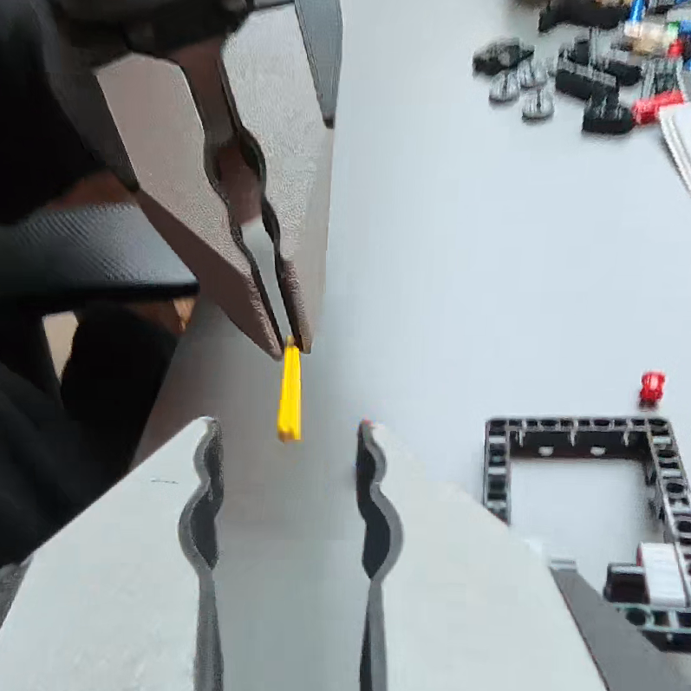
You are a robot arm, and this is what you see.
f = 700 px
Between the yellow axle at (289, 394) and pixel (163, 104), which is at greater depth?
Pixel (163, 104) is further.
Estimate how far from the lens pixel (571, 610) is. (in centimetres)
It's roughly 8.5cm from the lens.
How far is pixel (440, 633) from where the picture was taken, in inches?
Maybe 3.1in.
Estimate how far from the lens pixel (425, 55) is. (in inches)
18.5in or so.
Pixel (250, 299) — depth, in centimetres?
Roughly 20.7cm from the viewpoint.
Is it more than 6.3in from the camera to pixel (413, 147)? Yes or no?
yes
